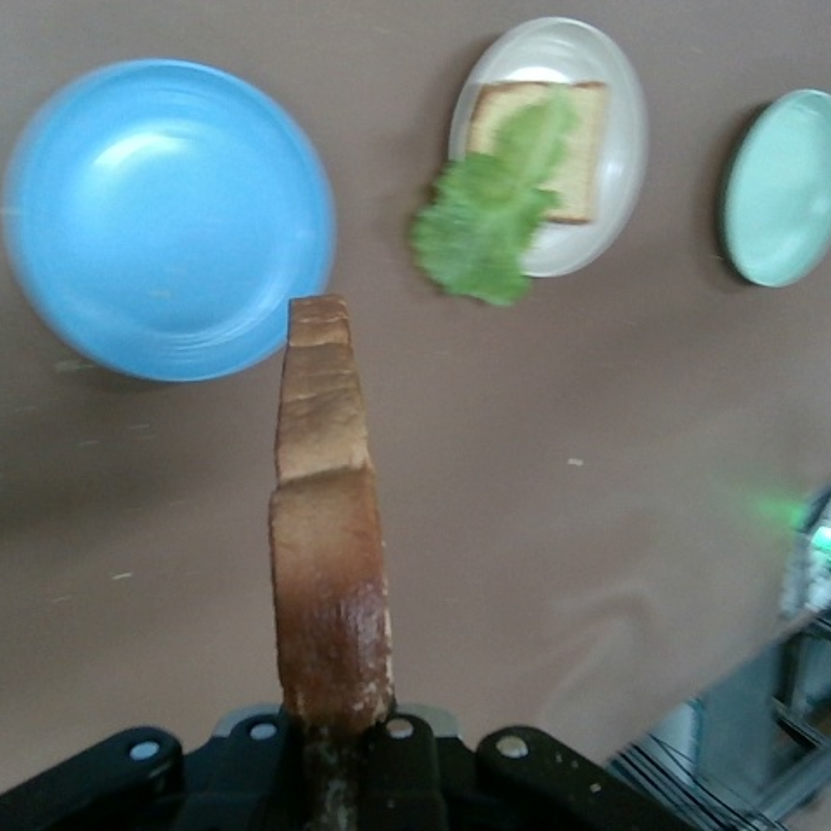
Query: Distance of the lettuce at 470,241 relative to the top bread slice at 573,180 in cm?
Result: approx. 12.9 cm
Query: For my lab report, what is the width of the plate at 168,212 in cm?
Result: approx. 20.8 cm
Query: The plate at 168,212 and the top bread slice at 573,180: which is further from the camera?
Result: the top bread slice
